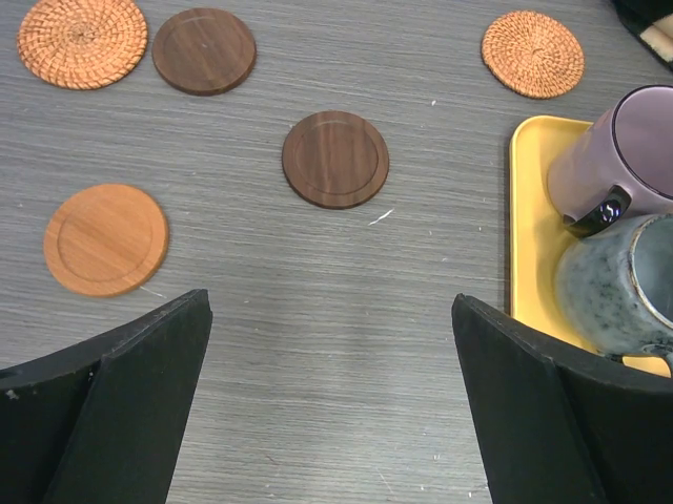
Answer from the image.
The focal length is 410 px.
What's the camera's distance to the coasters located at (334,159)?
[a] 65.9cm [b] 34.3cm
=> b
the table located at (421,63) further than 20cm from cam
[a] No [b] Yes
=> b
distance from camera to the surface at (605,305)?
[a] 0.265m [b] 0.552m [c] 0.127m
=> a
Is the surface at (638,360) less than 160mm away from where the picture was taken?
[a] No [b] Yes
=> a
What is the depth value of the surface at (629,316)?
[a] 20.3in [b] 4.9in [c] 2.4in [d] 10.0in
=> d
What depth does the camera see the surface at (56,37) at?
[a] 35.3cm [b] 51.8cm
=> a
